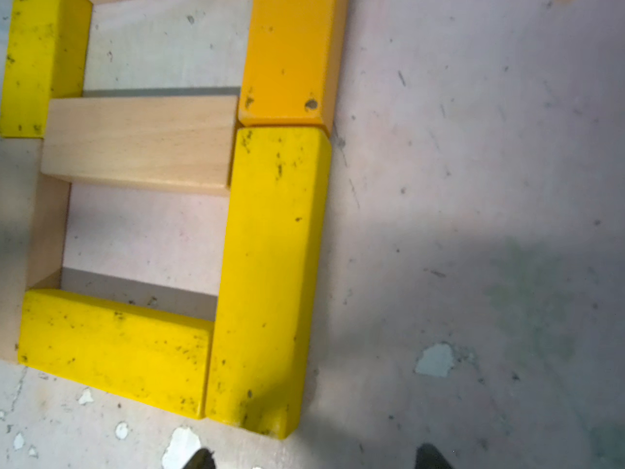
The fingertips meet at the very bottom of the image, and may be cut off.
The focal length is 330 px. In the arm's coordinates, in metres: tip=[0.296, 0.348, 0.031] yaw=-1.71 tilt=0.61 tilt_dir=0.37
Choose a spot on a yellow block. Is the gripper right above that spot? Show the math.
Yellow block: at (264, 273)
Going straight down, the gripper lands at: (326, 434)
Error right in the picture ≈ -0.015 m
Error up in the picture ≈ 0.050 m
Picture right, in the arm's axes = (cos(yaw), sin(yaw)) = (cos(-1.71), sin(-1.71)) = (-0.139, -0.990)
Picture up, in the arm's axes = (-sin(yaw), cos(yaw)) = (0.990, -0.139)
Move = error right · picture right + error up · picture up = -0.015 · (-0.139, -0.990) + 0.050 · (0.990, -0.139) = (0.052, 0.008) m
Target = tip + move = (0.296, 0.348) + (0.052, 0.008) = (0.348, 0.356) m
Distance to move = √(0.052² + 0.008²) = 0.053 m
Lined up (within 0.02 m)? 0.053 ≥ 0.02, so no
